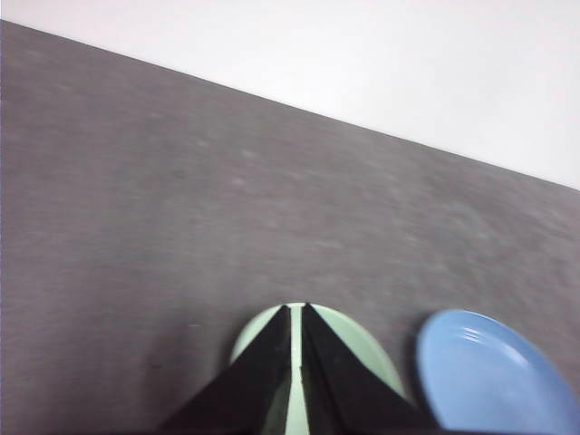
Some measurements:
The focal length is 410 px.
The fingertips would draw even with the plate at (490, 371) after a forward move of 10.2 in.
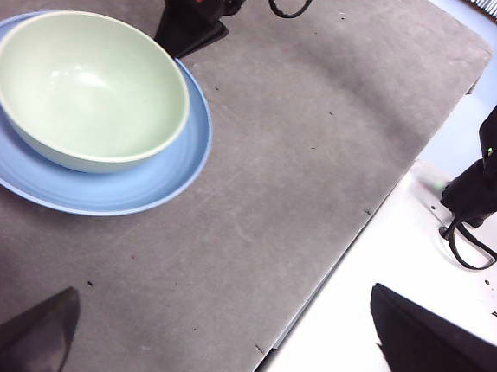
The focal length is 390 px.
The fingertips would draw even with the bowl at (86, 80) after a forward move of 11.8 in.
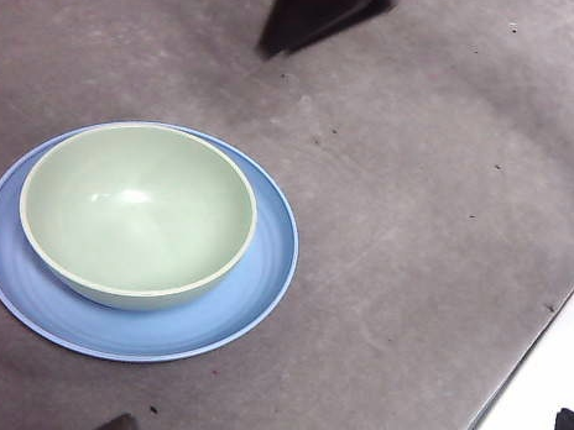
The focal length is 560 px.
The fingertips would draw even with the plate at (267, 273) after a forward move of 11.0 in.
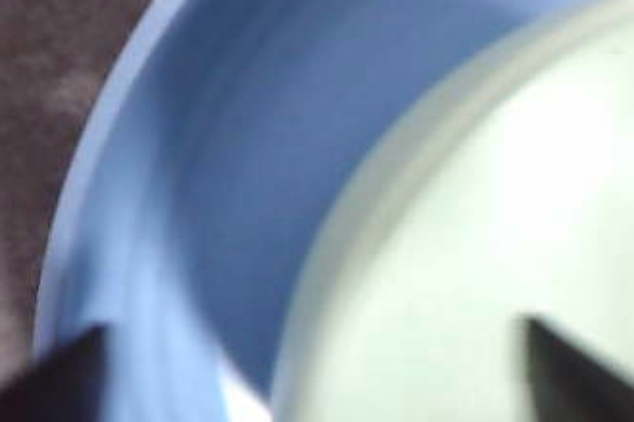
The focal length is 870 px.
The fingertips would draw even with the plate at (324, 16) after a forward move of 1.5 in.
